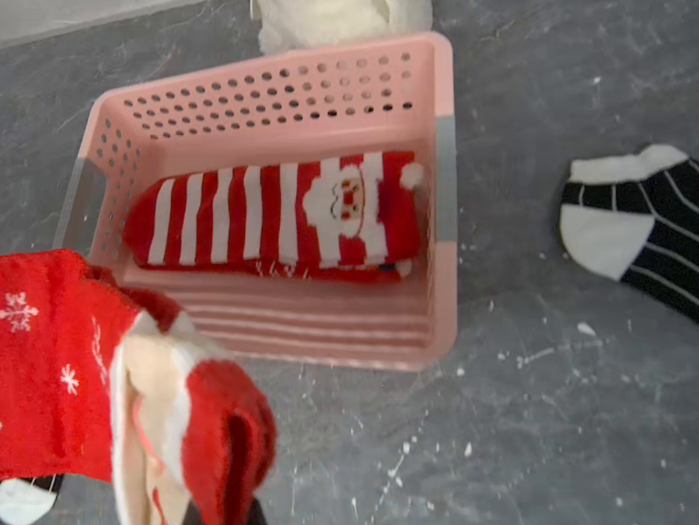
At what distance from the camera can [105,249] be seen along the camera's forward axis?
1.166 feet

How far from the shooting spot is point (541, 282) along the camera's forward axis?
0.348 metres

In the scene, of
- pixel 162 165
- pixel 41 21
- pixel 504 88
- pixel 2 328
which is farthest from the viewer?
pixel 41 21

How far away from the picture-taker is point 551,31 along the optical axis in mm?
416

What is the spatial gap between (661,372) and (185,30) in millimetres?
511

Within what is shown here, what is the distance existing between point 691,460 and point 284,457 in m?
0.231

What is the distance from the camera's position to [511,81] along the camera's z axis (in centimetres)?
40.5

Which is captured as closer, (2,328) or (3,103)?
(2,328)

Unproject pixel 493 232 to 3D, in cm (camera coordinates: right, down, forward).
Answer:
(9.7, -2.0, 36.4)

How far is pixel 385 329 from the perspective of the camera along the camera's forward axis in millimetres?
342

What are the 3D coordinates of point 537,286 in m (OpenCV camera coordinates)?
(0.119, 0.015, 0.347)

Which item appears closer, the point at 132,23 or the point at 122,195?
the point at 122,195

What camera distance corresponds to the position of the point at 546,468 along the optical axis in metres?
0.310

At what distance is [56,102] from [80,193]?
259 mm

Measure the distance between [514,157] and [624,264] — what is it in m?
0.098

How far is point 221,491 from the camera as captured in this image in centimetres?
7.0

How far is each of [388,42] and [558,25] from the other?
0.163 metres

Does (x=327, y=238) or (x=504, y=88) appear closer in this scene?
(x=327, y=238)

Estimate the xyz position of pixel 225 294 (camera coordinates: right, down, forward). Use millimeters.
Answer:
(-106, 25, 370)

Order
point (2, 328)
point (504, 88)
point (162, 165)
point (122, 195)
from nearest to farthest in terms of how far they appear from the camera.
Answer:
point (2, 328) → point (122, 195) → point (504, 88) → point (162, 165)

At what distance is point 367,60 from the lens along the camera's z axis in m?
0.343

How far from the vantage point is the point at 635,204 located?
353mm

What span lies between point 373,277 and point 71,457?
0.776ft
